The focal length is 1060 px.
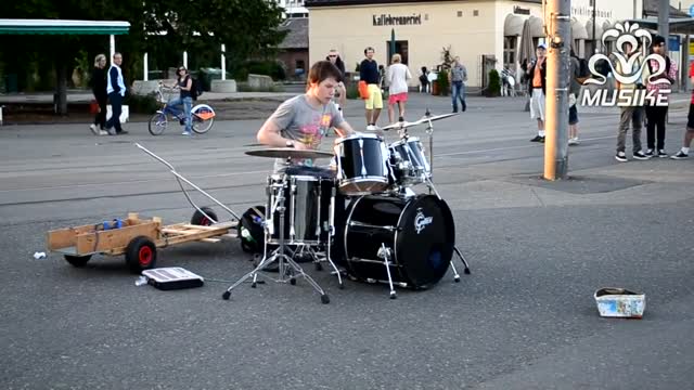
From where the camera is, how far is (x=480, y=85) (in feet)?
196

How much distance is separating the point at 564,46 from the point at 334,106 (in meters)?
6.67

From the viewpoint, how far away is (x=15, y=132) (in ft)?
82.8

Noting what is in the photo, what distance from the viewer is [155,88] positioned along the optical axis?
4609cm

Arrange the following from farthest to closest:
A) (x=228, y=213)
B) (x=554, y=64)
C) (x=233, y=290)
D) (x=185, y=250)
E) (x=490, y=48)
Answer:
(x=490, y=48) > (x=554, y=64) > (x=228, y=213) > (x=185, y=250) > (x=233, y=290)

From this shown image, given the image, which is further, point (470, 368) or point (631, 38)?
point (631, 38)

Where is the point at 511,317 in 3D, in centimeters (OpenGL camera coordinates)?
(112, -84, -719)

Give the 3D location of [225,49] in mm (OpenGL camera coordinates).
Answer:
(-4011, 4795, -34781)

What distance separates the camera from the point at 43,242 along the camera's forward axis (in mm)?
10023

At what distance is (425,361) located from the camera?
614cm

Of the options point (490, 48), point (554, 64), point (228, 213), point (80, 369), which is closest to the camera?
point (80, 369)

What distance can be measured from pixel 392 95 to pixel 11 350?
20.5m

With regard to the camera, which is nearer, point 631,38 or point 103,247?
point 103,247

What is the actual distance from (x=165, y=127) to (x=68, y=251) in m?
17.0

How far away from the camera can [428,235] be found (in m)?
7.88

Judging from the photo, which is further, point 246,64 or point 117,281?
point 246,64

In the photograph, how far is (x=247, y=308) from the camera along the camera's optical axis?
743 cm

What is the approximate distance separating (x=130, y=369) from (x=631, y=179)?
34.2ft

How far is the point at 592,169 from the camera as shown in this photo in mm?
16250

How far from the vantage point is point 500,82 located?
53.6 meters

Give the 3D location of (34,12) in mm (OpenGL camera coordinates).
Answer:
(-8747, 5109, -29578)

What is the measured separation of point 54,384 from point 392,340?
2.07 m

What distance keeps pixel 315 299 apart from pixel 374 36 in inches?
2242
